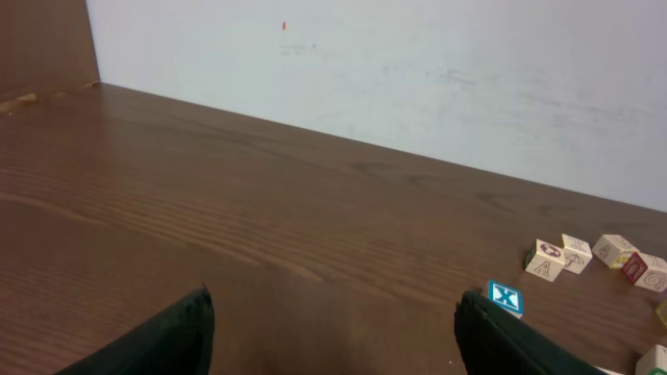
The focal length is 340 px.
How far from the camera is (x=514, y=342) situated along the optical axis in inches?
2.68

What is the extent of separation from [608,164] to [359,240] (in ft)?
1.525

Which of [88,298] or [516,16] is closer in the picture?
[88,298]

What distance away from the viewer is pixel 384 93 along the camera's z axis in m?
0.567

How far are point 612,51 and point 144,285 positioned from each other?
0.653m

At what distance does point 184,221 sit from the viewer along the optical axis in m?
0.365

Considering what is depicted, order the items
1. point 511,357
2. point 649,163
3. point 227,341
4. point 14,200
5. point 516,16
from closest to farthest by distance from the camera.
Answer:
point 511,357
point 227,341
point 14,200
point 516,16
point 649,163

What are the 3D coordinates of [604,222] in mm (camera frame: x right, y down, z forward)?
(410, 52, 511)

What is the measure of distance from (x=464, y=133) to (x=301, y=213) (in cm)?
32.9

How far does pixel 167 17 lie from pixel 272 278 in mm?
514

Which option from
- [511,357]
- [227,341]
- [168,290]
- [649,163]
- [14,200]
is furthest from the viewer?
[649,163]

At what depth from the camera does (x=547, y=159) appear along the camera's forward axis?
1.863 ft

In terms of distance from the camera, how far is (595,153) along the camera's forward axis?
0.548 meters

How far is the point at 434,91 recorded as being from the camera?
550mm

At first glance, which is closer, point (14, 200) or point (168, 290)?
point (168, 290)

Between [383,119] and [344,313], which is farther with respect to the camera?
[383,119]

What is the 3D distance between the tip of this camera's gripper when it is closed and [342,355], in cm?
19.4

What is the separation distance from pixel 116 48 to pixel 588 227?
853 mm

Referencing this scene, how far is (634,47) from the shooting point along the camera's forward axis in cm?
47.1

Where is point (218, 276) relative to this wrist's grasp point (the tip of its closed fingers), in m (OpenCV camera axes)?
(-0.107, 0.047, 0.214)

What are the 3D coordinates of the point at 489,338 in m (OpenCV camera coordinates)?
(0.036, 0.035, 0.078)

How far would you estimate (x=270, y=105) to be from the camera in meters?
0.618

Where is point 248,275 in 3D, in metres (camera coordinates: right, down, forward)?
(-0.082, 0.081, 0.316)

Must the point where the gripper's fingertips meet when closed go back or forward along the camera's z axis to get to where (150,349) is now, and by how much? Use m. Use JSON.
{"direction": "back", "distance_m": 0.029}

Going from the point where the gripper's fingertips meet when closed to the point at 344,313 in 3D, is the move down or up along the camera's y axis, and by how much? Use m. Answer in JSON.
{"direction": "down", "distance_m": 0.076}

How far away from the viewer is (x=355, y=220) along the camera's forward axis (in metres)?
0.415

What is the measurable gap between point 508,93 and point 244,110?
1.492 feet
